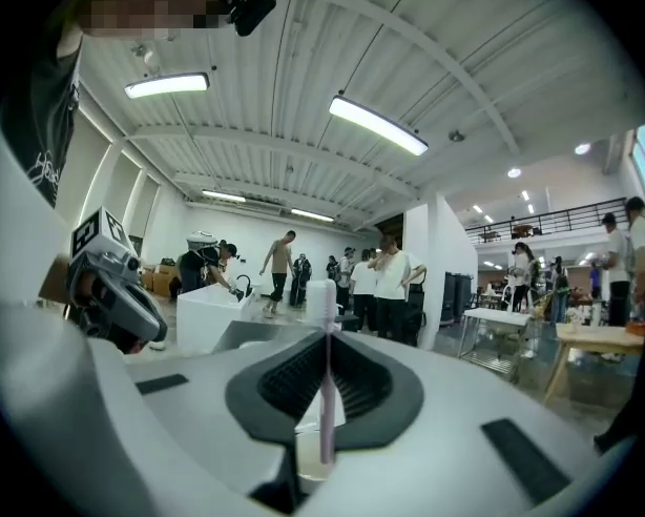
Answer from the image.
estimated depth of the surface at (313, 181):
10 ft
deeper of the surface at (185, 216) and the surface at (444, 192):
the surface at (185, 216)
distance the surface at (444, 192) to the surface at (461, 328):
8 ft
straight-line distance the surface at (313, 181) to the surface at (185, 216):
13 ft
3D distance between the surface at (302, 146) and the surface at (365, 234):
11 ft
